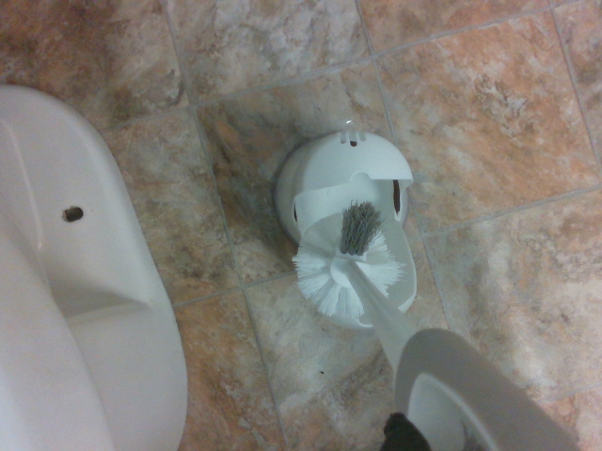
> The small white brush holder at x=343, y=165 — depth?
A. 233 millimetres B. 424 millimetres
B
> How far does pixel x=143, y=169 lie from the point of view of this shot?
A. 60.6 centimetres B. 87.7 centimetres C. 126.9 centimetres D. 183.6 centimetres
A
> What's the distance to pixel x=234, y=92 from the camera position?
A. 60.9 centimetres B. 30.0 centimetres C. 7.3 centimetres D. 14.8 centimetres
A
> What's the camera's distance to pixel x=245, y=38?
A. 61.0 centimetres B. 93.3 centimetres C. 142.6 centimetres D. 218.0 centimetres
A
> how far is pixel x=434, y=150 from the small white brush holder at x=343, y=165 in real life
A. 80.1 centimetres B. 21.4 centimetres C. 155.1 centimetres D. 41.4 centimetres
B
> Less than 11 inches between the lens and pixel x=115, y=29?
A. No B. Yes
A
